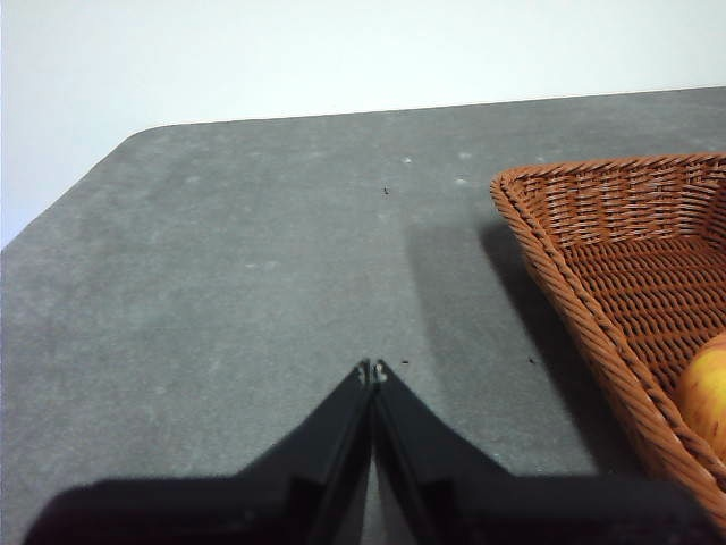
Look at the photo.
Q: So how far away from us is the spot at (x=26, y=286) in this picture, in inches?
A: 15.5
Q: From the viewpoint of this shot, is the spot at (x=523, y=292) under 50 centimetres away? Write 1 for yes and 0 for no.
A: 1
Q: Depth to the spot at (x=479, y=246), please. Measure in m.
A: 0.407
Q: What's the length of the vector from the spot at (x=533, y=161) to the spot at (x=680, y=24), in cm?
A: 37.3
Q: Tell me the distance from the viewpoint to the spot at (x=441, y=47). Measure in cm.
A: 69.8
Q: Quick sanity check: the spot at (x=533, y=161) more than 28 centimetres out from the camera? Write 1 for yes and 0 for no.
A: 1
